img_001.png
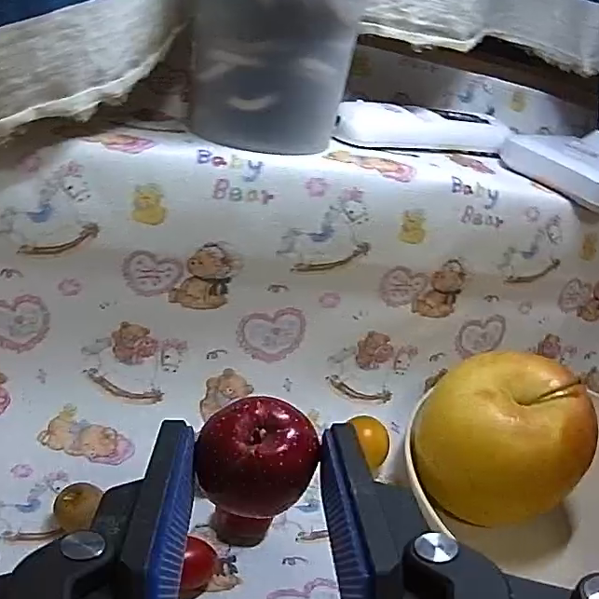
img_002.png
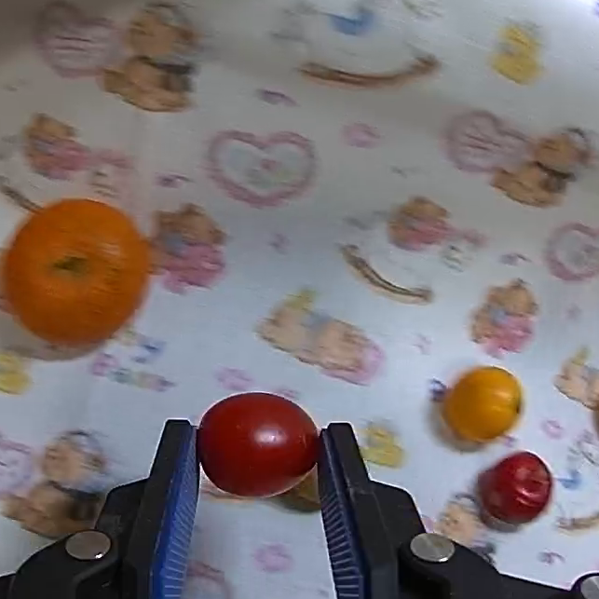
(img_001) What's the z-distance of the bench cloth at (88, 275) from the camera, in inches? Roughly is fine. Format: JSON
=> {"result_in": 10}
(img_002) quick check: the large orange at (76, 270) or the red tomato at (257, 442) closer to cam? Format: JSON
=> {"result": "red tomato"}
